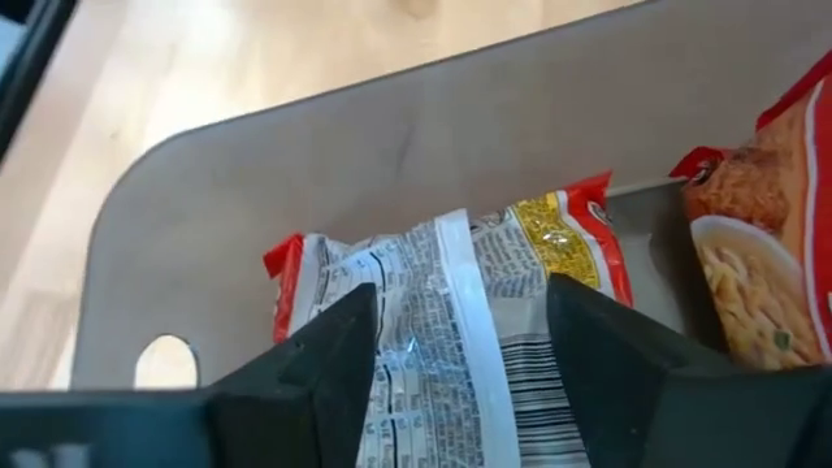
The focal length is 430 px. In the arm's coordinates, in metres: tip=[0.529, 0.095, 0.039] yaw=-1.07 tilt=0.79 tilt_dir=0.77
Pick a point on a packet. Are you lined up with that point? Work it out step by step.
Packet: at (440, 415)
Going straight down, the gripper lands at: (458, 308)
Offset right in the image ≈ -0.005 m
Offset up in the image ≈ -0.026 m
Image right, in the arm's axes = (cos(yaw), sin(yaw)) = (cos(-1.07), sin(-1.07)) = (0.480, -0.877)
Image up, in the arm's axes = (-sin(yaw), cos(yaw)) = (0.877, 0.480)
Move = offset right · image right + offset up · image up = -0.005 · (0.480, -0.877) + (-0.026) · (0.877, 0.480) = (-0.025, -0.008) m
Goal = tip + move = (0.529, 0.095) + (-0.025, -0.008) = (0.504, 0.087) m
Distance to move = √((-0.025)² + (-0.008)²) = 0.026 m
Lined up (within 0.02 m)? 0.026 ≥ 0.02, so no
